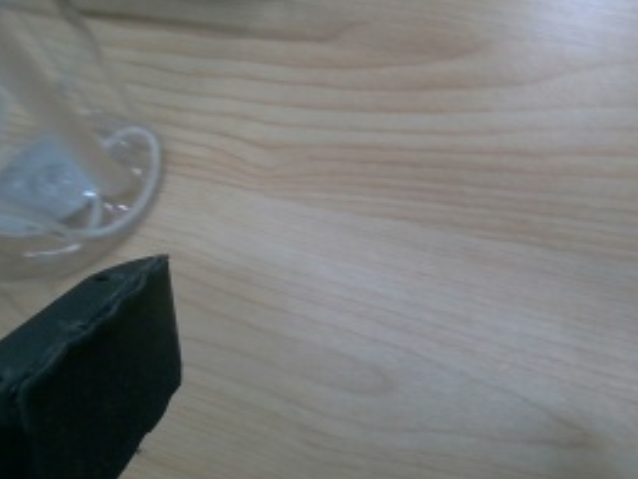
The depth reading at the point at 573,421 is 11.9 cm.
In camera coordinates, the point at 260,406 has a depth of 13.7 cm.
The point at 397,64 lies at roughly 19.1 cm from the camera.
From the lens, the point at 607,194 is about 14.7 cm away.
